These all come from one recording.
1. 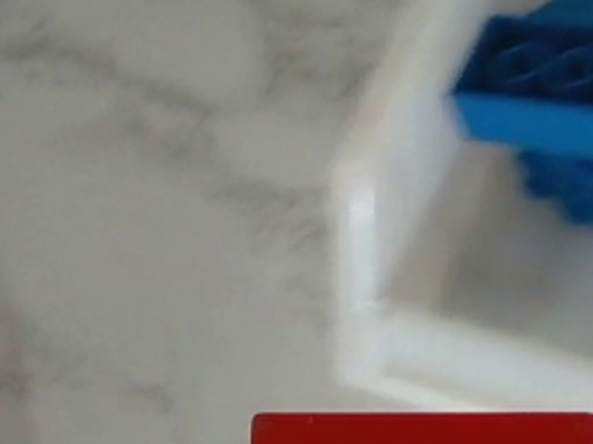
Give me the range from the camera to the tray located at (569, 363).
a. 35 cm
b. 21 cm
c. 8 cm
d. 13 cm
b
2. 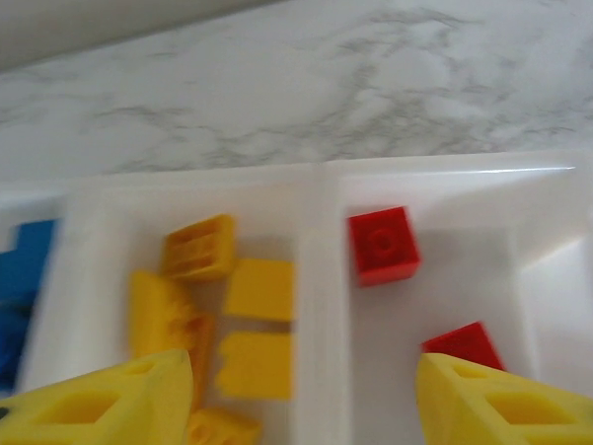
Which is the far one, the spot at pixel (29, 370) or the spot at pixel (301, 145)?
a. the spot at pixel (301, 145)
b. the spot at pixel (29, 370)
a
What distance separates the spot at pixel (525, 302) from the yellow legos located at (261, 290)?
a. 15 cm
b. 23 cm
a
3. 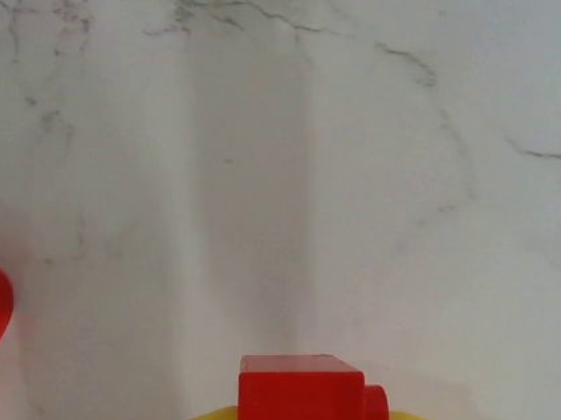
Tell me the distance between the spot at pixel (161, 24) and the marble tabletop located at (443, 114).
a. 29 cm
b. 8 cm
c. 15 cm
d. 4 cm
b
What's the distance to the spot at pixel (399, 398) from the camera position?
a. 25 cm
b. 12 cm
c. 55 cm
b
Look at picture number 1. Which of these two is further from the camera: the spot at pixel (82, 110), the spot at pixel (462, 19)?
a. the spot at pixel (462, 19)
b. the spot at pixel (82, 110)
b
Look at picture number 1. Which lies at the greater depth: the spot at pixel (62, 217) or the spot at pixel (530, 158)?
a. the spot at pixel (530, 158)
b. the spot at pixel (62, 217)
b
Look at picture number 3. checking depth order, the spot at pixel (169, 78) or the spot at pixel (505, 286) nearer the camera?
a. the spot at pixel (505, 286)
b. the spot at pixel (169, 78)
a
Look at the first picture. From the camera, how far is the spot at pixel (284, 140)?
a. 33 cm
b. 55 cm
a
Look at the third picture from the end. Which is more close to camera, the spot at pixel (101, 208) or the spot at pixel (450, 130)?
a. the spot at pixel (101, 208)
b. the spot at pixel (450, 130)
b
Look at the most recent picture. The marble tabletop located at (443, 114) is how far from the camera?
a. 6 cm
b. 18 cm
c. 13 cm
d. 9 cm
c
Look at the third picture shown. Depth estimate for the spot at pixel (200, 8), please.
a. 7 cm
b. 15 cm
b
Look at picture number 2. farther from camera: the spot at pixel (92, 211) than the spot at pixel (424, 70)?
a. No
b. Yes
a
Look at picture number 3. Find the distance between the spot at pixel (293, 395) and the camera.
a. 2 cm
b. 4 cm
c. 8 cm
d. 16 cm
c
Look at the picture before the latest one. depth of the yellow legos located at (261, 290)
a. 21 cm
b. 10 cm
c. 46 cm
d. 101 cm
a
